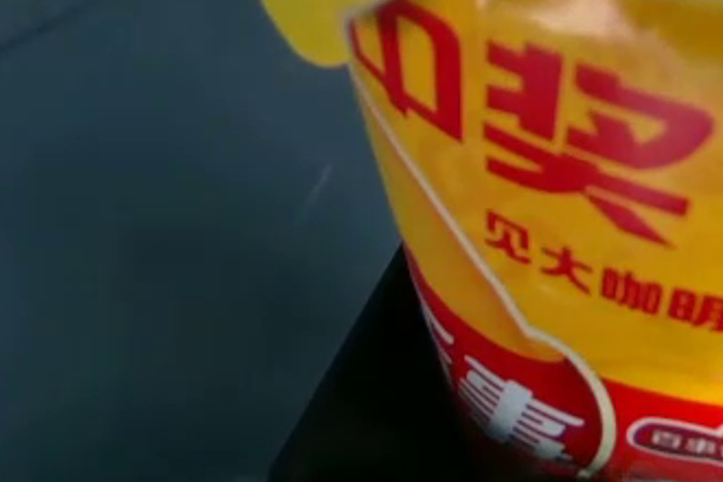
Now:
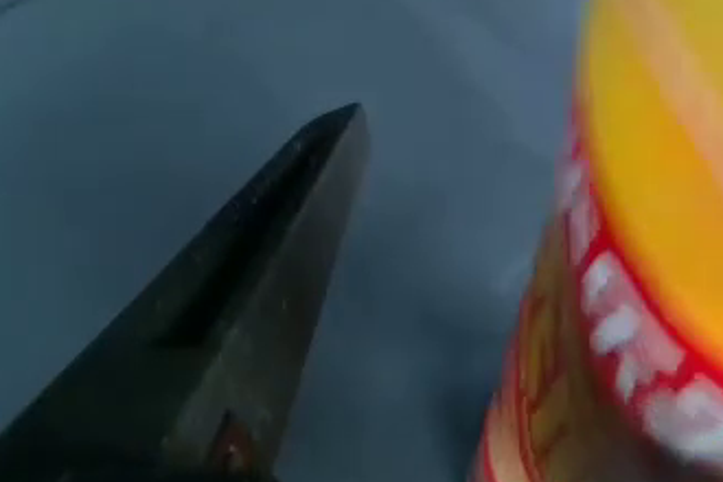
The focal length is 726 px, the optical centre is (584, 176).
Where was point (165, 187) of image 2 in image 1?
[163, 212]
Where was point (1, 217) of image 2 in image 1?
[9, 244]
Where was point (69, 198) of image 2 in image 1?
[72, 224]
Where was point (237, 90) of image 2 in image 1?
[230, 120]
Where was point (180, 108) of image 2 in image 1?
[176, 138]
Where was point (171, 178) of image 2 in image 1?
[169, 204]
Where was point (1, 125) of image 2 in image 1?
[8, 158]
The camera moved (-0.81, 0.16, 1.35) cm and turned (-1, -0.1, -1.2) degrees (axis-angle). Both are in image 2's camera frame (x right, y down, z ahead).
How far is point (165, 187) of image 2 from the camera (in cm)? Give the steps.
In image 1: (163, 212)
Lens distortion: small
Without the rotation = (163, 212) rotated by (1, 0.1, 1.2) degrees = (164, 190)
Disparity in y = 190 - 187 = 3 px, too small to triangulate
Depth ≈ 20.4 cm
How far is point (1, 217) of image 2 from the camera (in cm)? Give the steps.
In image 1: (9, 244)
Lens distortion: small
Without the rotation = (9, 244) rotated by (1, 0.1, 1.2) degrees = (11, 219)
Disparity in x = 11 - 1 = 10 px
Pixels from centre = 11 - 584 = -573 px
Depth = (focal length × move right - pixels from centre × move ahead) / disparity = (726 × (-0.81) - (-573) × 1.35) / 10 = (-588.06 - (-773.55)) / 10 = 185.49 / 10 = 18.5 cm
